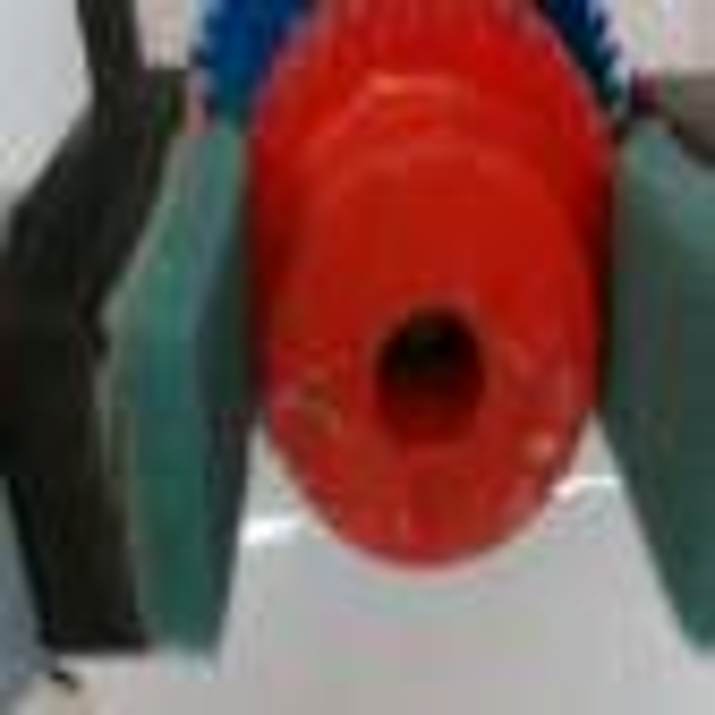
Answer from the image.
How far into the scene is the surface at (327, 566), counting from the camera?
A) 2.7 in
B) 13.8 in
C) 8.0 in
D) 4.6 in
B
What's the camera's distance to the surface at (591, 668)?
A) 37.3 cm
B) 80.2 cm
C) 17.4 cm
A
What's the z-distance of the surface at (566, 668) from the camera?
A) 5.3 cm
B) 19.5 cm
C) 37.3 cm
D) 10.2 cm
C
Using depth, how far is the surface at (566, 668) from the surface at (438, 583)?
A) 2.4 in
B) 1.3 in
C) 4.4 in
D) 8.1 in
C
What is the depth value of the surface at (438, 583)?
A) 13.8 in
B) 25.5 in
A
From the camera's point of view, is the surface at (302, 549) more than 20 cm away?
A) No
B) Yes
B
